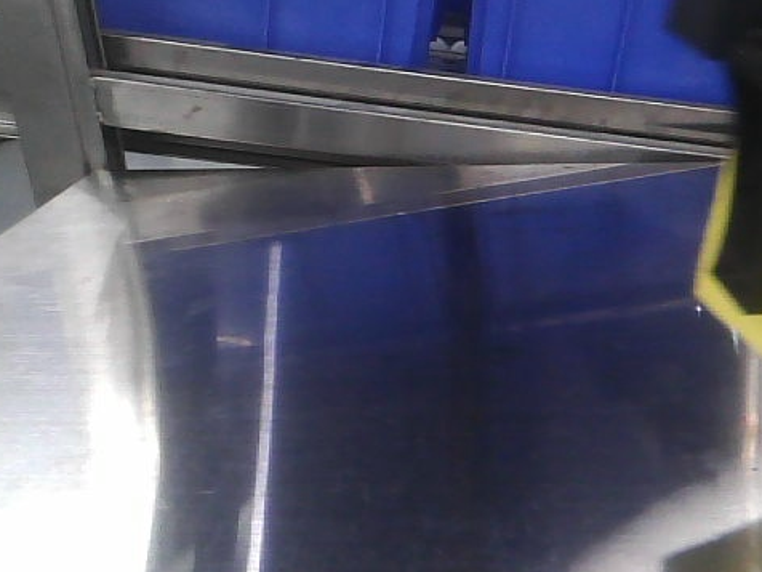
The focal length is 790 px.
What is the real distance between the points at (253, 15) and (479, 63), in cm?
20.5
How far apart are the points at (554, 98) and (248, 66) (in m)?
0.265
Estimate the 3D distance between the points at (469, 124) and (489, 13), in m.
0.100
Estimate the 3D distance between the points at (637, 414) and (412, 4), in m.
0.480
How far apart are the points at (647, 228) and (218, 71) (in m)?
0.416
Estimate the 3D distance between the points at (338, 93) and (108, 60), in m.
0.192
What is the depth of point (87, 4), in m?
0.643
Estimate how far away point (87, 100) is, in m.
0.637
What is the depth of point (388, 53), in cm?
70.4
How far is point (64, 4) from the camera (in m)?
0.610
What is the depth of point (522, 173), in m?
0.668
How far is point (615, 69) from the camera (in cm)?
70.7
